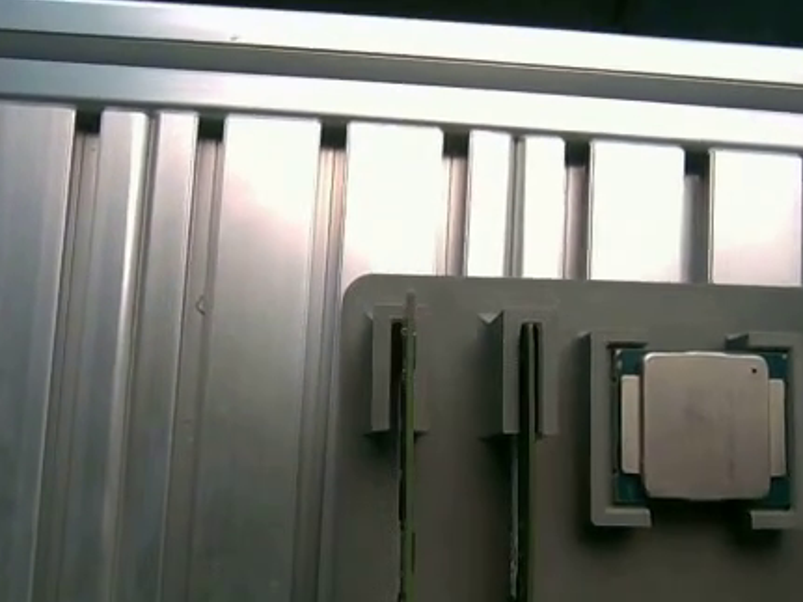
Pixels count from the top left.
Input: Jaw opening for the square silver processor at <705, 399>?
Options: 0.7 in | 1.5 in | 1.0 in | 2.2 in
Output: 1.5 in
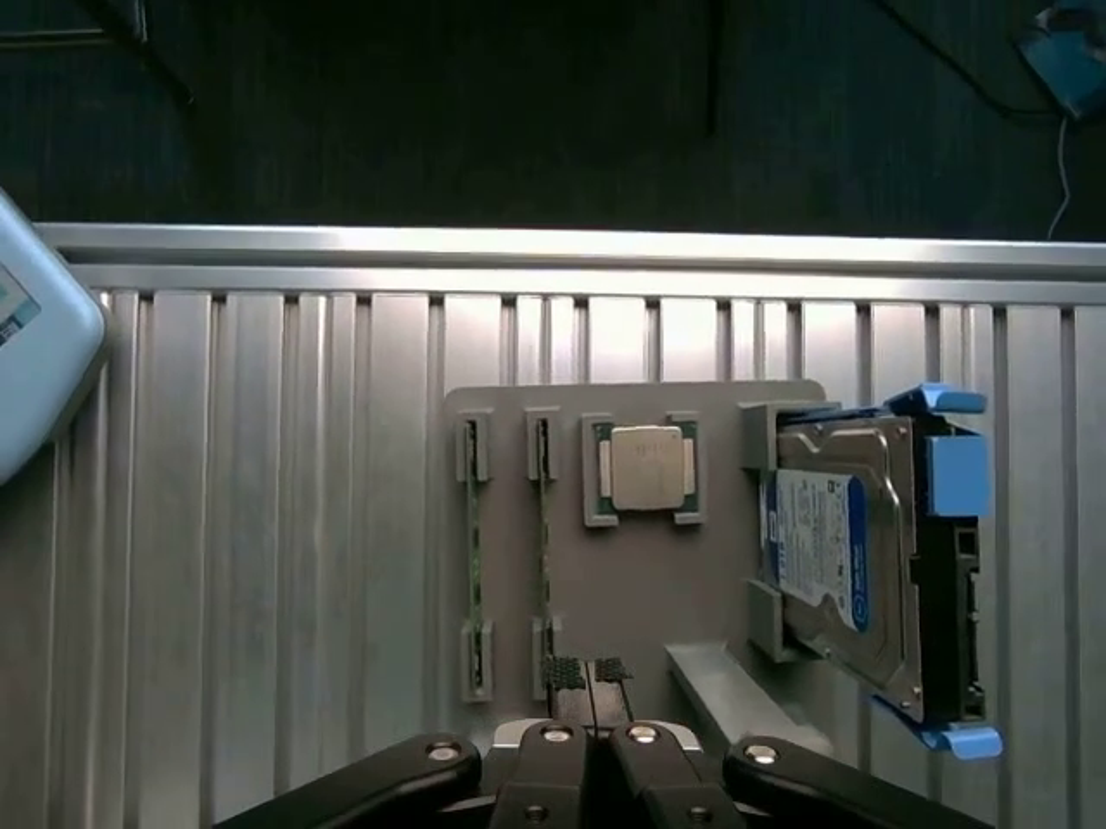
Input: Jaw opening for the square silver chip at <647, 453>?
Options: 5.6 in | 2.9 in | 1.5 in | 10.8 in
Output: 1.5 in
